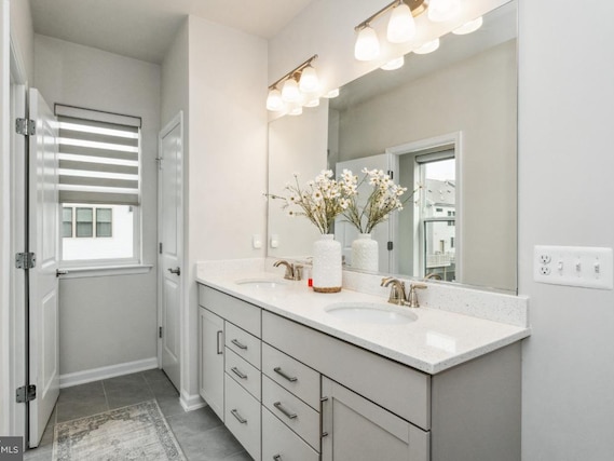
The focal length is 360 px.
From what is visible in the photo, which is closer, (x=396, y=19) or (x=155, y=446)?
(x=396, y=19)

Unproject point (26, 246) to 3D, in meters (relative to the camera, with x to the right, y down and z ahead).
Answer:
(-1.51, 0.09, 1.86)

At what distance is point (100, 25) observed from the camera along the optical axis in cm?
249

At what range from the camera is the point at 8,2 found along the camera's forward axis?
1.32m

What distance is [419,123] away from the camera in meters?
1.65

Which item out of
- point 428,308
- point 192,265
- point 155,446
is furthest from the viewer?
point 192,265

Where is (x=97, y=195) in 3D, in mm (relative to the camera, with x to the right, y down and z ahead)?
(-1736, -286, 2890)

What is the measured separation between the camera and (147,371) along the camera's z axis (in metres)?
3.01

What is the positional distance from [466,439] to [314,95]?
6.52 feet

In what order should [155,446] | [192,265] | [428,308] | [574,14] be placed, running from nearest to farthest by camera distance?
[574,14]
[428,308]
[155,446]
[192,265]

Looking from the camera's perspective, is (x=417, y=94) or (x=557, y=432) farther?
(x=417, y=94)

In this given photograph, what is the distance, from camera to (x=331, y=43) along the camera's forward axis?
2148 mm

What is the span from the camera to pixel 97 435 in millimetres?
2067

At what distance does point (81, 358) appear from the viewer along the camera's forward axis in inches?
110

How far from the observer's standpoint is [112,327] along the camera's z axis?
2933 mm

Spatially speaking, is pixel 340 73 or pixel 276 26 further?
pixel 276 26

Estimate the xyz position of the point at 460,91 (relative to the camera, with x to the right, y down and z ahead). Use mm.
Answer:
(627, -571, 1488)

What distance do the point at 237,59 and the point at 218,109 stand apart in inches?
16.6

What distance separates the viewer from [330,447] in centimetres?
127

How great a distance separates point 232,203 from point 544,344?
1988 mm

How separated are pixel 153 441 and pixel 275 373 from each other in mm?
1052

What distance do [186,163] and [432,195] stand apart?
1.65 metres

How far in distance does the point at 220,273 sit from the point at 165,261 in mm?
721
